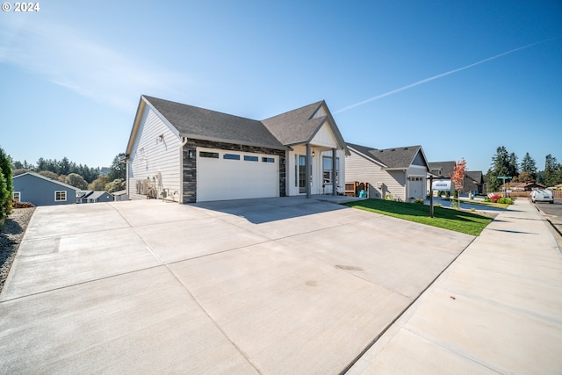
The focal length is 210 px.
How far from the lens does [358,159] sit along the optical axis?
78.0ft

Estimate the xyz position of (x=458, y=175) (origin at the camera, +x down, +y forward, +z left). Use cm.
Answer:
(-106, 1808, -1528)

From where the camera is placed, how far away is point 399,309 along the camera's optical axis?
293 centimetres

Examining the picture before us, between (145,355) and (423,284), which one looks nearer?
(145,355)

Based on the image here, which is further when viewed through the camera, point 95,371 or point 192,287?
point 192,287

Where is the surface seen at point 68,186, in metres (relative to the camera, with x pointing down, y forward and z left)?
(-0.12, 29.61, 29.84)

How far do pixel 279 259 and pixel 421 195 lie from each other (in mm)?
24971

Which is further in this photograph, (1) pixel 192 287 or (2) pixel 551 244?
(2) pixel 551 244

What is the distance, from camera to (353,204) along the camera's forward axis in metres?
11.8

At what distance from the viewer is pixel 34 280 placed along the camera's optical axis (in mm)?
3188

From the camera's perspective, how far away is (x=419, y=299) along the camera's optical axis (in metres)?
3.27

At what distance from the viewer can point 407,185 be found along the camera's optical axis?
2095 centimetres

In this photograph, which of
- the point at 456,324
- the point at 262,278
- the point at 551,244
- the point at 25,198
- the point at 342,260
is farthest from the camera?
the point at 25,198

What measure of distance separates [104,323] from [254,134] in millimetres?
11973

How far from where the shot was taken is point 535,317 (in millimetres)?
2865

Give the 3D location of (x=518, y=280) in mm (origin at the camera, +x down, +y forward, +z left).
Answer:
(1785, 4035, -4555)

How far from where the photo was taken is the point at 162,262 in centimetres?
399

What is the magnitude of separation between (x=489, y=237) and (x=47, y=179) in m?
42.3

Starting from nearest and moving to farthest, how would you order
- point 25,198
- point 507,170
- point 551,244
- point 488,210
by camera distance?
point 551,244
point 488,210
point 25,198
point 507,170

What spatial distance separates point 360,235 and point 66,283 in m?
6.56

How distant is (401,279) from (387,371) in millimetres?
2307

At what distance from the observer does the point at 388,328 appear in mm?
2541

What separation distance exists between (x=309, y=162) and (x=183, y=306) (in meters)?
10.3
